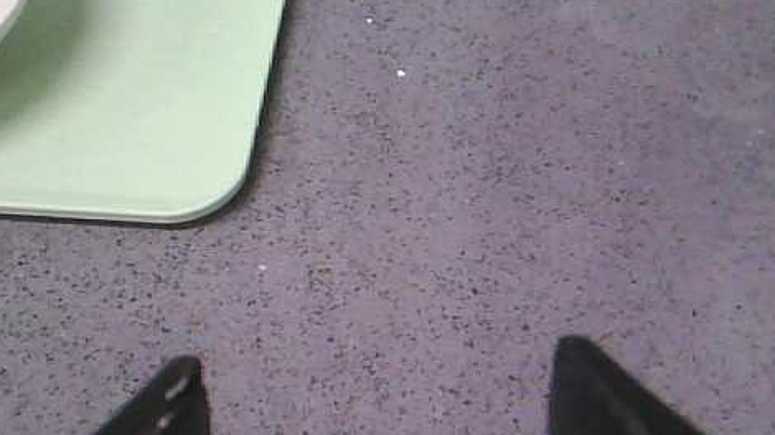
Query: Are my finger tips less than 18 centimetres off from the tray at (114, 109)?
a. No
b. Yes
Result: a
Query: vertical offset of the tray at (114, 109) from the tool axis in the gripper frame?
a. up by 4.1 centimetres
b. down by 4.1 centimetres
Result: b
